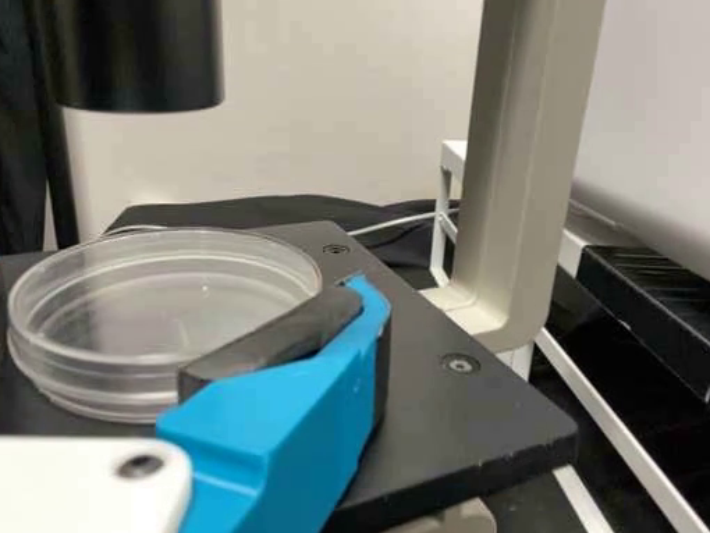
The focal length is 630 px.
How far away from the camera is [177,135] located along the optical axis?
787 mm

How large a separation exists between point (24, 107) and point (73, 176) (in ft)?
0.324

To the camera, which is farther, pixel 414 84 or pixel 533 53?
pixel 414 84

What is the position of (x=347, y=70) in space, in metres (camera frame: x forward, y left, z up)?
(0.780, 0.010, 0.247)

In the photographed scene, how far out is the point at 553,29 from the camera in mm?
183

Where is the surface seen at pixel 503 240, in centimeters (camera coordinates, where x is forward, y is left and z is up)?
(22.2, -5.3, 0.9)

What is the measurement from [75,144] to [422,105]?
0.442 m

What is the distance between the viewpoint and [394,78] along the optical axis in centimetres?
79.5

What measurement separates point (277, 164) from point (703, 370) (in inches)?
25.06

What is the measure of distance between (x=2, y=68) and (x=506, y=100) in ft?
2.263

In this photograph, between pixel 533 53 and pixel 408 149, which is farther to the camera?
pixel 408 149

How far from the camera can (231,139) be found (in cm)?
79.9

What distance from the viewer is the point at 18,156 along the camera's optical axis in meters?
0.747

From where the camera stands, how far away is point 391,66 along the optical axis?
78.8cm

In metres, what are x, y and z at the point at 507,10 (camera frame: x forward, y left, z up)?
(0.194, -0.048, 0.080)

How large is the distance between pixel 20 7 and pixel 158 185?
25.0 cm

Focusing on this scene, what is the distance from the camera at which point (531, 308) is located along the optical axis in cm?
23.0

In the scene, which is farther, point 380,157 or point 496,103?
point 380,157

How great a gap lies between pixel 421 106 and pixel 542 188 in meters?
0.638

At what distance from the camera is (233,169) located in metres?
0.815

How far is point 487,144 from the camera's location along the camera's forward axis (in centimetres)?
21.6
